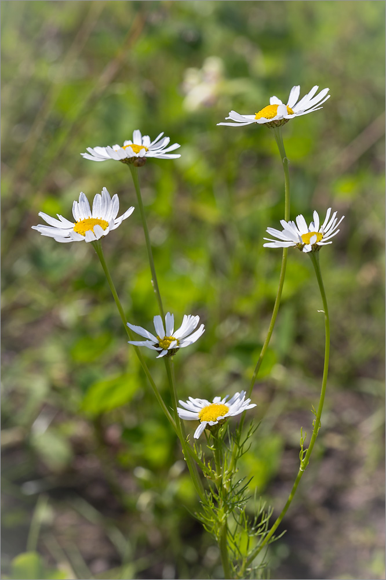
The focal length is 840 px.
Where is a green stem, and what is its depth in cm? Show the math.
Pixel: (320, 406)
Opposite edges: (248, 564), (317, 251)
Size in the image = √((317 - 248)² + (564 - 251)²) = 321 px
Actual size ≈ 10.8 cm
Depth = focal length × actual size / size in the image = 840 × 10.8 / 321 = 28.3 cm
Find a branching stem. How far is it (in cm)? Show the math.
Pixel: (284, 259)
Opposite edges: (249, 396), (279, 127)
Size in the image = √((279 - 249)² + (396 - 127)²) = 271 px
Actual size ≈ 9.1 cm
Depth = focal length × actual size / size in the image = 840 × 9.1 / 271 = 28.2 cm
